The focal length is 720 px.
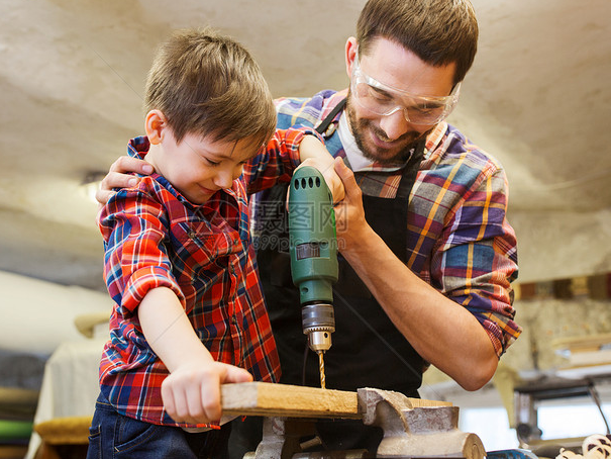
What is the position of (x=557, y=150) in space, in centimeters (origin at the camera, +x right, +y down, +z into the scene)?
(157, -50, 455)

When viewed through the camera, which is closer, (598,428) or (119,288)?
(119,288)

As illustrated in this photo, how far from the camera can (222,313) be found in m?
1.43

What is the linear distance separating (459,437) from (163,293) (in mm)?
497

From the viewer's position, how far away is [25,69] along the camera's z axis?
128 inches

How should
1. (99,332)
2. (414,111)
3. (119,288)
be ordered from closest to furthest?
1. (119,288)
2. (414,111)
3. (99,332)

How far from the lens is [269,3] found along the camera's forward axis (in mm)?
2872

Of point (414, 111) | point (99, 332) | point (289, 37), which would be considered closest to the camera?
point (414, 111)

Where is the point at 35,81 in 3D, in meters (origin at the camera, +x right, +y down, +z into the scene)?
(-1.29, -0.71, 3.36)

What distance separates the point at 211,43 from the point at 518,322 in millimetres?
4915

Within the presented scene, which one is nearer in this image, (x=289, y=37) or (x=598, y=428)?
(x=289, y=37)

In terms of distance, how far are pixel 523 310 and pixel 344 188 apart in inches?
187

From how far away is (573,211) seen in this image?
590cm

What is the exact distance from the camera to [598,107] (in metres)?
4.01

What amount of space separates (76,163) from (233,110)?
130 inches

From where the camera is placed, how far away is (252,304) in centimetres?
157

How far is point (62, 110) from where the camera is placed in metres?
3.68

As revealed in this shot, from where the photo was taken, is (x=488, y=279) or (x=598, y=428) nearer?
(x=488, y=279)

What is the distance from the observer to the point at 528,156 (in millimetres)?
4618

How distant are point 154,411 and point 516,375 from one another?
16.6 ft

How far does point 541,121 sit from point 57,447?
3847 mm

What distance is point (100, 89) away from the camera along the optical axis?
3.49 meters

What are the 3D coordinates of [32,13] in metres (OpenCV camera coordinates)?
(-1.09, -0.86, 2.82)
